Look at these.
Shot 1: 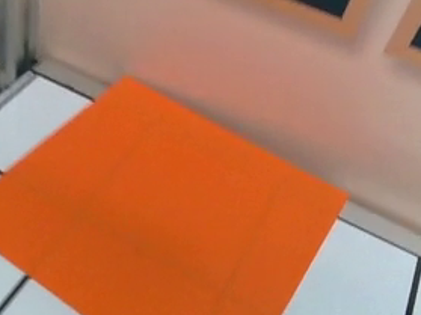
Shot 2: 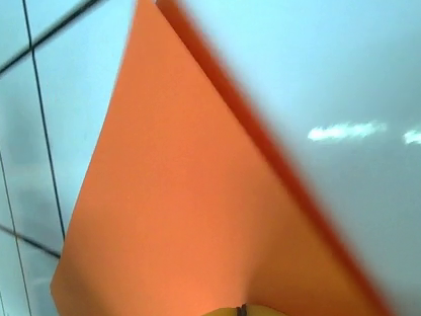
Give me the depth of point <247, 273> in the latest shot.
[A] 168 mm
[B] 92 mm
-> B
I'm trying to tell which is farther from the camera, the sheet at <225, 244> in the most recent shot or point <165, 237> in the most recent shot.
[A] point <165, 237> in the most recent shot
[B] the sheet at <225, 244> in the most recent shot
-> A
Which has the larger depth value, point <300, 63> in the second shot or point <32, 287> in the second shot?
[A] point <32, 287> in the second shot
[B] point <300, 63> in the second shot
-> A
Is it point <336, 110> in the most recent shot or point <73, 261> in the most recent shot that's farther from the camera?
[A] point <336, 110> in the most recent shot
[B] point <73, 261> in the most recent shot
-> B
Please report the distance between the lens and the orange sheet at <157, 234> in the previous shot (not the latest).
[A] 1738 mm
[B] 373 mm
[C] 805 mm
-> B
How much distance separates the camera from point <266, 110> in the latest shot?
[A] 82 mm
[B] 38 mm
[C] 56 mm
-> A
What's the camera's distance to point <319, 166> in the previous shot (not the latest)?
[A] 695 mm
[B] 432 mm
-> B
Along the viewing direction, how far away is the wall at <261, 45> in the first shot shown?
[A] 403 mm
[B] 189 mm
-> A
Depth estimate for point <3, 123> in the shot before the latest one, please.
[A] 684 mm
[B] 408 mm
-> B
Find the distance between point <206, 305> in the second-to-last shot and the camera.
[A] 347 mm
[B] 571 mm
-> A
